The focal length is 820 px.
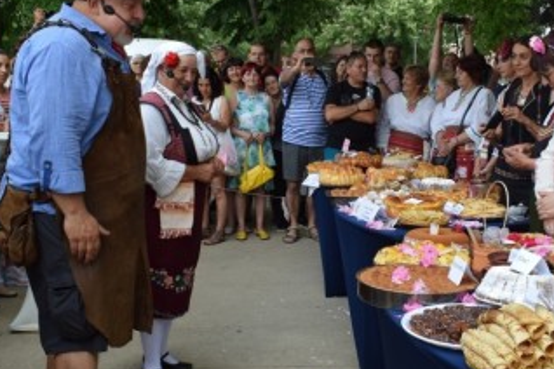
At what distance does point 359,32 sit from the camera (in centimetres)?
3058

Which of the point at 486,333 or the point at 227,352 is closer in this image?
the point at 486,333

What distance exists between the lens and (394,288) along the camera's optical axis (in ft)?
9.87

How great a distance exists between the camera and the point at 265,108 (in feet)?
28.5

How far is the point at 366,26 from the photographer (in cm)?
3057

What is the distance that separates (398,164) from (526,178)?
1.46m

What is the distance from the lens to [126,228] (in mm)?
3435

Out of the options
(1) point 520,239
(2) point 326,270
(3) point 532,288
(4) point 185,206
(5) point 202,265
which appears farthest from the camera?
(5) point 202,265

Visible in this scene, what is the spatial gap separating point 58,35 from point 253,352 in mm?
2626

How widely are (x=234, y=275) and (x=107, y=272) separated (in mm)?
3739

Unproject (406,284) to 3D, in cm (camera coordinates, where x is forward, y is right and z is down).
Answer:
(303, 48, 37)

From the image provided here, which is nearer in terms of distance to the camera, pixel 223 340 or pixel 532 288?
pixel 532 288

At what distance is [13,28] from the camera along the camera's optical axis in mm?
18680

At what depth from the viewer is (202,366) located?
16.0 feet

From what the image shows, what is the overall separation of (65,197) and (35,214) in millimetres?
172

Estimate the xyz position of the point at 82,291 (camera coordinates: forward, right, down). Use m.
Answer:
(3.28, -0.76, 0.42)

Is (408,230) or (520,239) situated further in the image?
(408,230)

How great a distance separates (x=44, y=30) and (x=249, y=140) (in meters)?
5.44

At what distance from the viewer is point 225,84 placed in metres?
9.26

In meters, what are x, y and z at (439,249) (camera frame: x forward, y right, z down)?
(3.51, 0.71, 0.28)

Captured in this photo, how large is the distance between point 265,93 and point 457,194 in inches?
168

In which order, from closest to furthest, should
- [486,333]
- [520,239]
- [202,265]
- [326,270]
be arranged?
[486,333]
[520,239]
[326,270]
[202,265]

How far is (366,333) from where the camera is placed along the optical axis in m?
4.40
